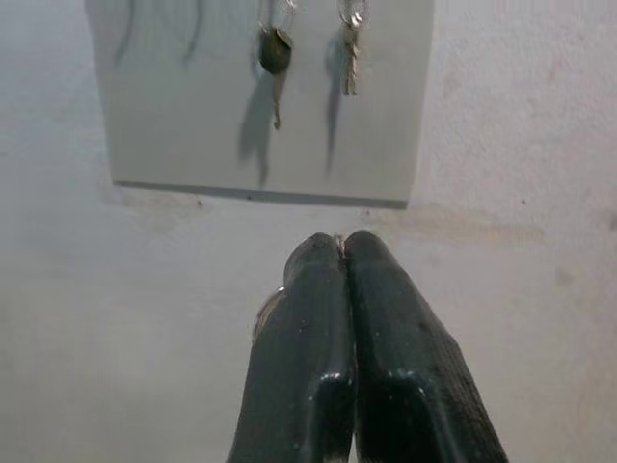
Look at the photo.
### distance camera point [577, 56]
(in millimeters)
291 mm.

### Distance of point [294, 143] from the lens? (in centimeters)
34.1 cm.

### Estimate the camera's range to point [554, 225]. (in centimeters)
33.8 cm.

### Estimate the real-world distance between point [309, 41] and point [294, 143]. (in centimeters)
8.1 cm.

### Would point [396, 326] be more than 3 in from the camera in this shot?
Nope.

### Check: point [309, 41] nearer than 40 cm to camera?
Yep.

